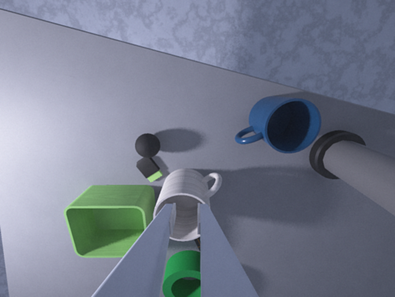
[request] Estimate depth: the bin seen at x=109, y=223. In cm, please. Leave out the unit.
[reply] 38.6
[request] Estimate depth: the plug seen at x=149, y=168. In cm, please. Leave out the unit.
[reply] 33.9
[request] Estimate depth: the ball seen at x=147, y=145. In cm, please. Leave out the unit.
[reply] 29.0
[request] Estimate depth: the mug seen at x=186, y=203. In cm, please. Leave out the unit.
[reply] 36.9
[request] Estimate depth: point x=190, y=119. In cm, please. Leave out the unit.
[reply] 31.8
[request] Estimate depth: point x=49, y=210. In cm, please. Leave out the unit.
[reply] 38.0
